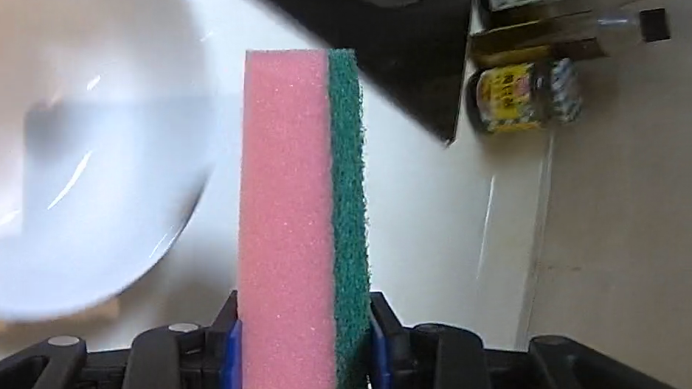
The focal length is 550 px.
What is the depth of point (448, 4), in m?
0.53
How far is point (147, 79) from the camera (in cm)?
28.5
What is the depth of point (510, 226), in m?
0.55
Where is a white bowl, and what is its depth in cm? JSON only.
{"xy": [21, 88], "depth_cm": 26.2}
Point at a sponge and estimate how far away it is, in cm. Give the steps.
Location: (304, 242)
Edge pixels: (240, 252), (365, 252)
Span in pixels = 365 − 240 = 125 px
Physical span ≈ 2.9 cm
Depth = focal length × physical span ÷ span in pixels = 550 × 2.9 ÷ 125 = 12.8 cm
